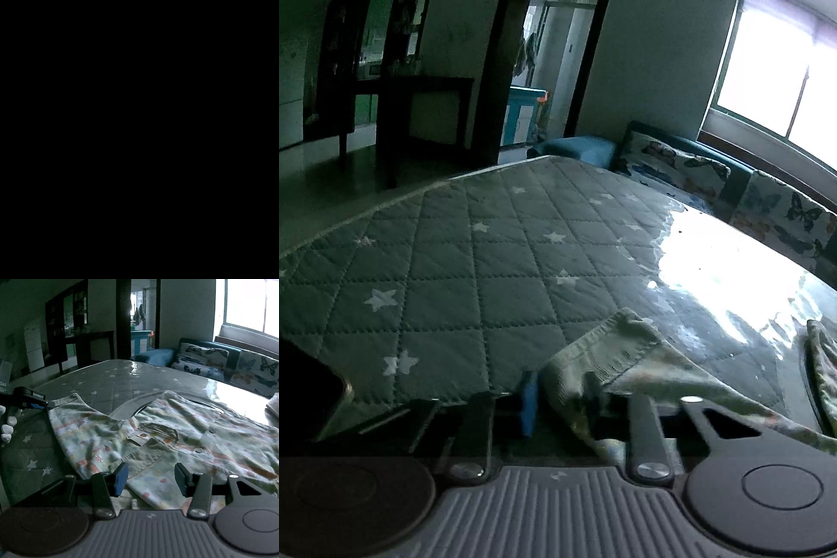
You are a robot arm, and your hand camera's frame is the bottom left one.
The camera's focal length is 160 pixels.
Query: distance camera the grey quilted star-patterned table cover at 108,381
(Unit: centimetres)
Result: Depth: 54.7 cm.
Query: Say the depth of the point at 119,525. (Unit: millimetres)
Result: I'd estimate 47 mm.
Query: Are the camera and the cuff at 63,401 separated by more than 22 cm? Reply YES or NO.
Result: YES
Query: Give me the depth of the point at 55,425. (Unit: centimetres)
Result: I'd say 32.7 cm.
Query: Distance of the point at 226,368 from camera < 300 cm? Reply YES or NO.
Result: YES
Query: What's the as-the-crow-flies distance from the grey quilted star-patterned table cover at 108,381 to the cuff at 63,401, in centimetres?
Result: approx 18.4 cm
